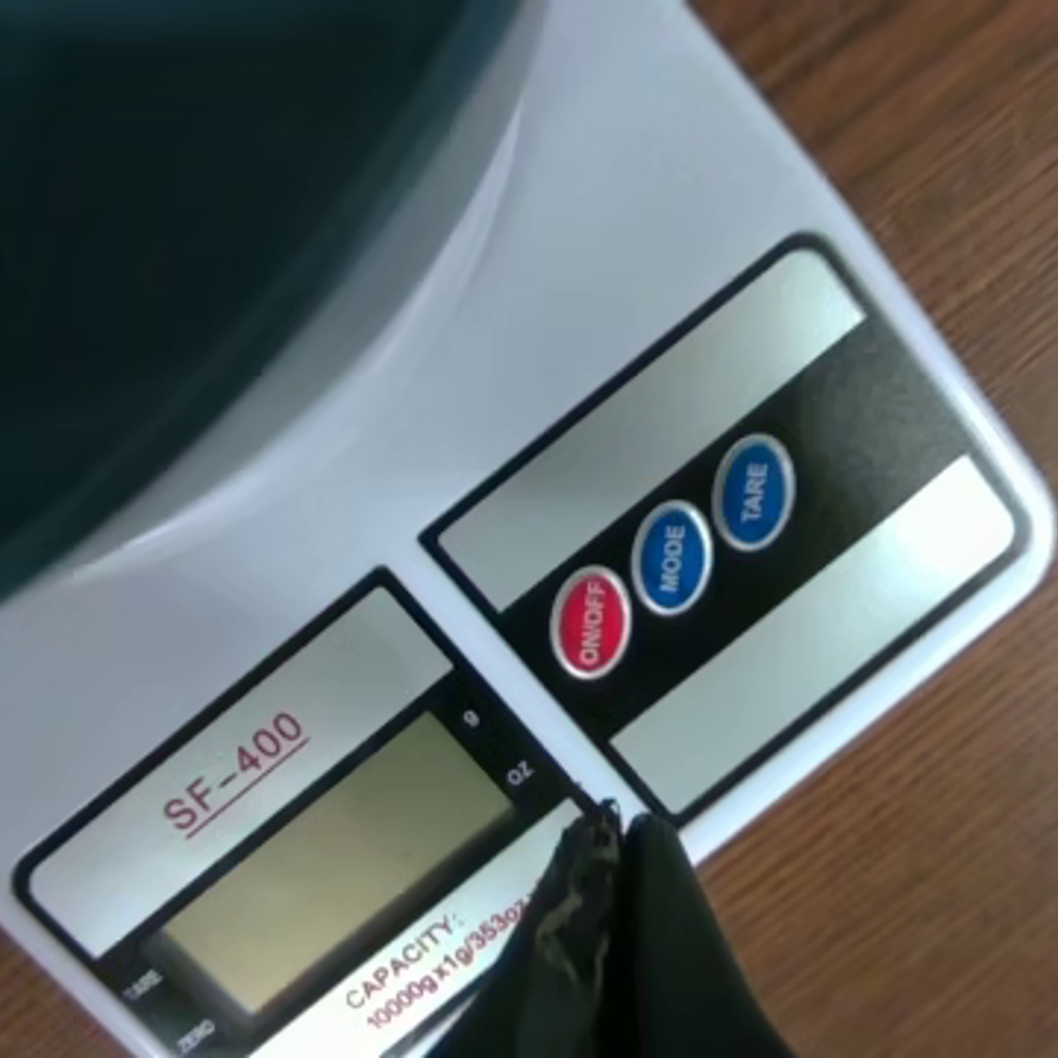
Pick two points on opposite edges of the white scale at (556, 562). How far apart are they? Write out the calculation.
Real span ≈ 15.4 cm
Edges: (16, 939), (860, 230)
Span in the image = √((860 - 16)² + (939 - 230)²) = 1102 px
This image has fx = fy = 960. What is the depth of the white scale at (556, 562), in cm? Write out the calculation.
Depth = focal length × real span / span in the image = 960 × 15.4 / 1102 = 13.4 cm
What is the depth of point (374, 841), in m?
0.13
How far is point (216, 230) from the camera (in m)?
0.11
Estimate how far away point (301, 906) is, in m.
0.14
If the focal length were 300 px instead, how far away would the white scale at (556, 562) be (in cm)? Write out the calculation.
Depth = focal length × real span / span in the image = 300 × 15.4 / 1102 = 4.2 cm
